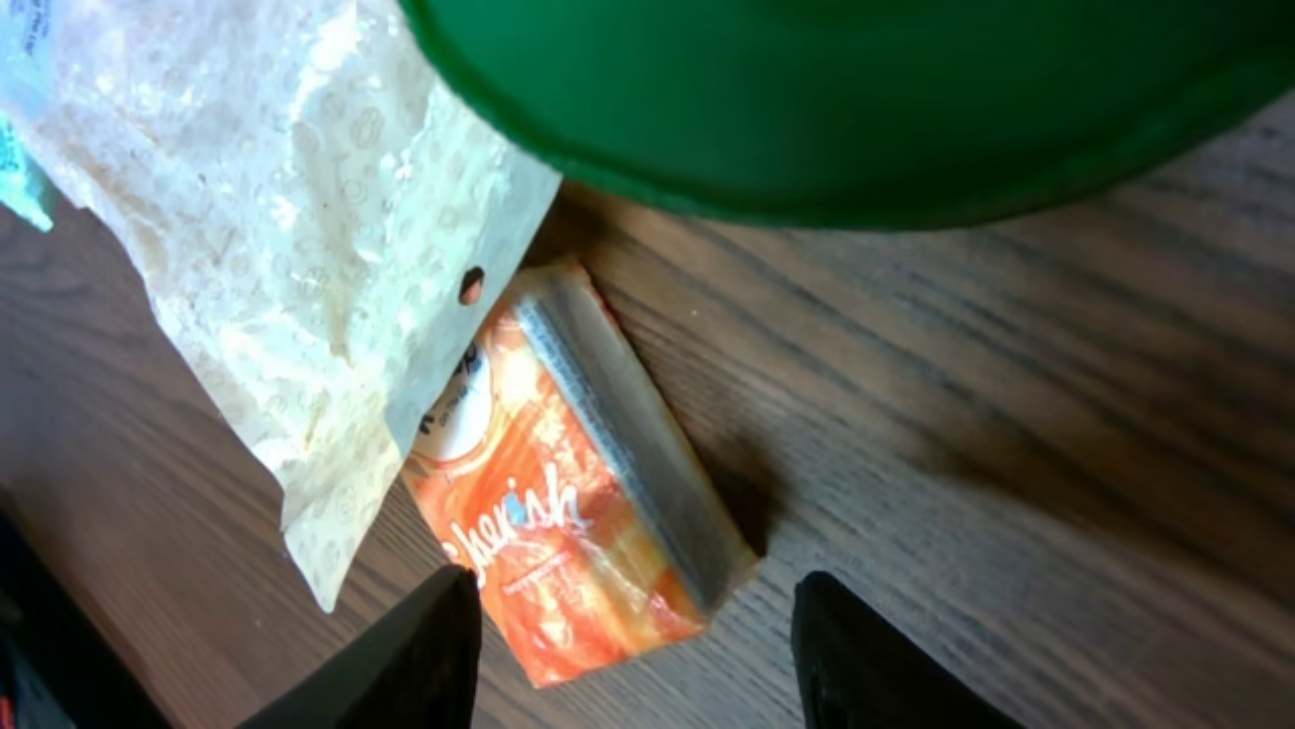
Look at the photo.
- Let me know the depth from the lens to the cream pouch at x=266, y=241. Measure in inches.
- around 5.8 in
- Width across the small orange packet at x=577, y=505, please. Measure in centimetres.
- around 5.4 cm
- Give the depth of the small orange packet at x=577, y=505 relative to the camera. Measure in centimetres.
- around 11.7 cm
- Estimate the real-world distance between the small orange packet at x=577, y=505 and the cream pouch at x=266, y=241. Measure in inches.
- around 3.8 in
